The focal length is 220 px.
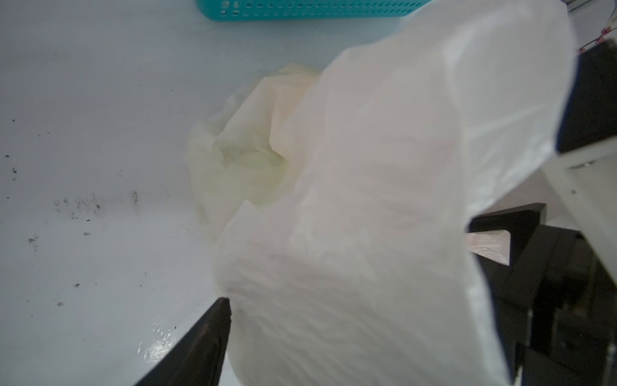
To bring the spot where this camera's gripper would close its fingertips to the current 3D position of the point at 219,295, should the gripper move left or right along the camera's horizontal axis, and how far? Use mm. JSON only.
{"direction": "left", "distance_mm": 77}

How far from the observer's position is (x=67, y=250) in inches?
6.50

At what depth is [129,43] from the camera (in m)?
0.189

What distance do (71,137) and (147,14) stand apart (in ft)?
0.392

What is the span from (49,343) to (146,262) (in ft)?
0.249

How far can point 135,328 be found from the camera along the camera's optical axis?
17.7 centimetres

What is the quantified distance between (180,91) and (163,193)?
0.088 metres

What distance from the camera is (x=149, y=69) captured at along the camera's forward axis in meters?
0.193

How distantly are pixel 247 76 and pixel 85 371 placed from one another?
26.7cm

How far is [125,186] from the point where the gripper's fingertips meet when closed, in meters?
0.181

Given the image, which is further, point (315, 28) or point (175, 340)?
point (315, 28)

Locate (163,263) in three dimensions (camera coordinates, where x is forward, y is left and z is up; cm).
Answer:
(18.7, 12.3, -6.2)

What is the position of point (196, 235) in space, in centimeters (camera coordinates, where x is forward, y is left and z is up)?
(19.7, 9.9, -4.1)

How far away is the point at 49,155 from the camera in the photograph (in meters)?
0.165

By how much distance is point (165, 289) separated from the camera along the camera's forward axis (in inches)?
7.32

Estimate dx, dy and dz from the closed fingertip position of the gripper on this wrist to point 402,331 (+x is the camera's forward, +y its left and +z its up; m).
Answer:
(-0.020, -0.034, 0.004)

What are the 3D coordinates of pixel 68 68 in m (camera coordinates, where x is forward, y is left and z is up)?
(0.173, 0.189, 0.089)

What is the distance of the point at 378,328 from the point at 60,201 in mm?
236

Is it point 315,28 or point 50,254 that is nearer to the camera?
point 50,254

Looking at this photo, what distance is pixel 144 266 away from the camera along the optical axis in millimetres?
182

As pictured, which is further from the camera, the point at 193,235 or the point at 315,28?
the point at 315,28

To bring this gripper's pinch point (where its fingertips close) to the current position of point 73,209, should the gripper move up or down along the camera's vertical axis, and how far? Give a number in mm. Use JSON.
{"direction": "up", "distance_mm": 34}

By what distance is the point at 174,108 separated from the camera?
0.648 ft

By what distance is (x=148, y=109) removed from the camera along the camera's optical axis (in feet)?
0.624

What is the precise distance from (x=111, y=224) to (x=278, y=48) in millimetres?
222
